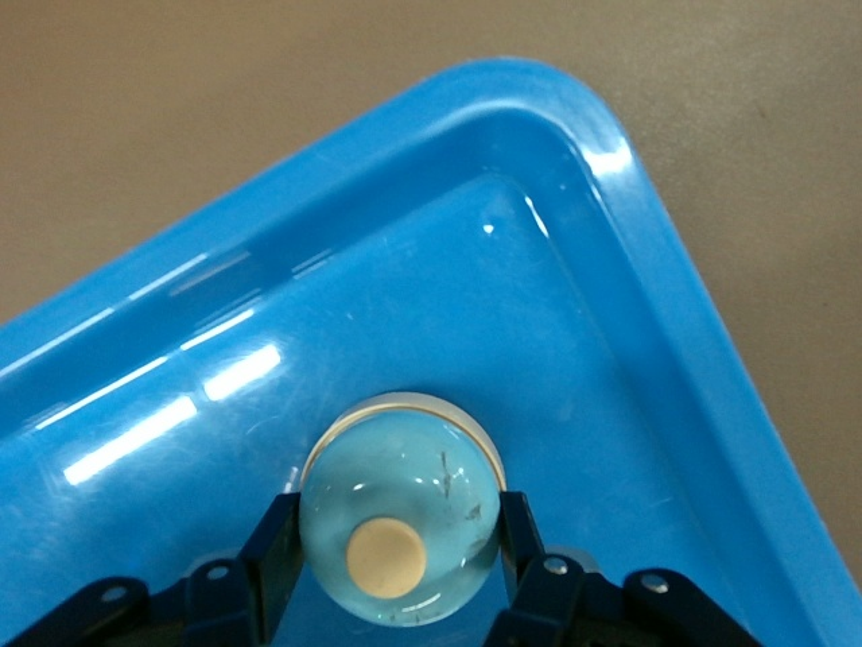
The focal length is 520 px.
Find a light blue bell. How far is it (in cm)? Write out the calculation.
Pixel: (399, 526)
Opposite edges: (300, 498), (496, 519)
Size in pixels = √((496 - 300)² + (519 - 498)²) = 197 px
Real size ≈ 5.3 cm
Depth = focal length · real size / size in pixels = 520 · 5.3 / 197 = 14.0 cm
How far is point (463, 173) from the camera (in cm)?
15.5
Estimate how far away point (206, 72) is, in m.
0.171
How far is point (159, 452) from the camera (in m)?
0.177
